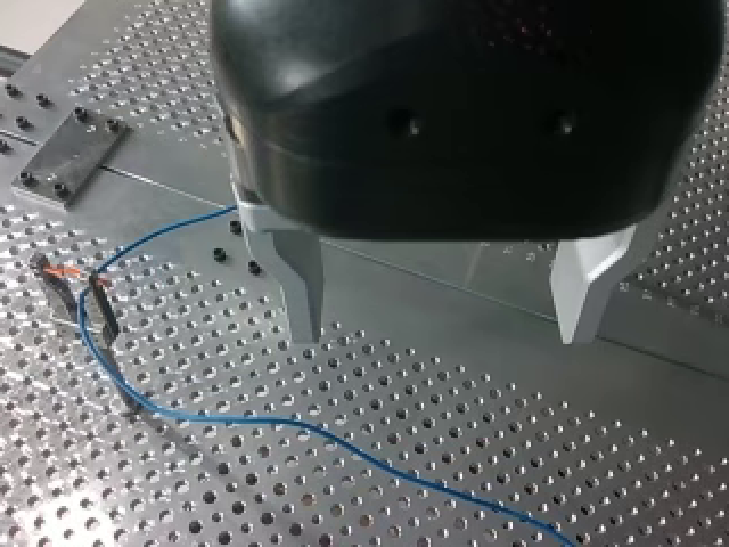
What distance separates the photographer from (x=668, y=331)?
54.9 cm

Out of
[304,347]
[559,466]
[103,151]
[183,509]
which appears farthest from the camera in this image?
[103,151]

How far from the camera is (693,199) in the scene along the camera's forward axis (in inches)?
24.84

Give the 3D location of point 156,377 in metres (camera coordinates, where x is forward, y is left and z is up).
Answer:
(0.494, 0.147, -0.074)

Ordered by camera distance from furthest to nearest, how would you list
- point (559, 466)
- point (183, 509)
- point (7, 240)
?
point (7, 240), point (559, 466), point (183, 509)

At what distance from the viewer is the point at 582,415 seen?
50.2cm

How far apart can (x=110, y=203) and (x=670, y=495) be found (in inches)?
18.99

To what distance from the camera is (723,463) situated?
0.491 m

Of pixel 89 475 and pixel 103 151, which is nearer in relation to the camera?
pixel 89 475

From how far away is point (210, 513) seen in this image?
44.4cm

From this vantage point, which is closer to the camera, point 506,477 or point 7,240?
point 506,477

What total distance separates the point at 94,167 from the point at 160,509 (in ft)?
0.972

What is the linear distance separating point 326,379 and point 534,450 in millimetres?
157

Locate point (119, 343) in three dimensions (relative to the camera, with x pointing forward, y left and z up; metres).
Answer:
(0.506, 0.177, -0.050)

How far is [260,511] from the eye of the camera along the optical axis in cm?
44.7

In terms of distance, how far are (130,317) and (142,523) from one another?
0.151 metres

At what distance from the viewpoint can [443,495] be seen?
18.18 inches

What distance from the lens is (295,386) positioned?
498mm

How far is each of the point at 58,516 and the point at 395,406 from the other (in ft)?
0.748

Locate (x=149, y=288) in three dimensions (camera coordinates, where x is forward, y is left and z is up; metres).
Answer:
(0.534, 0.164, -0.011)

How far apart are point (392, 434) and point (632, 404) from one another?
183 millimetres

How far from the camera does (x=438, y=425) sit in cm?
49.0
